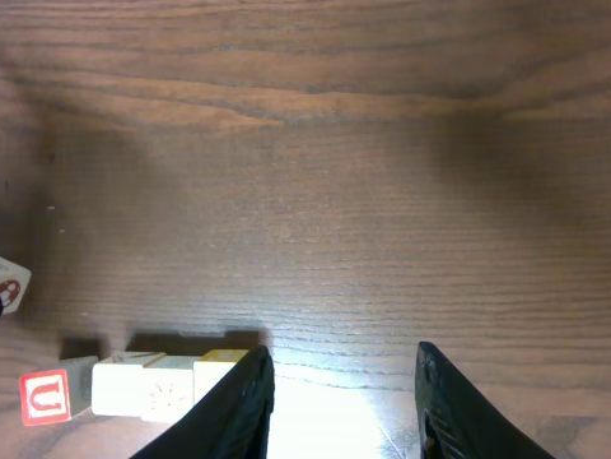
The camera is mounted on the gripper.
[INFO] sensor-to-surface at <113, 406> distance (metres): 0.247
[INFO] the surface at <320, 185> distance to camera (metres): 0.264
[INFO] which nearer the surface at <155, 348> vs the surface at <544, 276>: surface at <544, 276>
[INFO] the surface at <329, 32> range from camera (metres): 0.267
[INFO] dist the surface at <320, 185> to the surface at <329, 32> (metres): 0.100
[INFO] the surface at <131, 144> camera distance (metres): 0.286
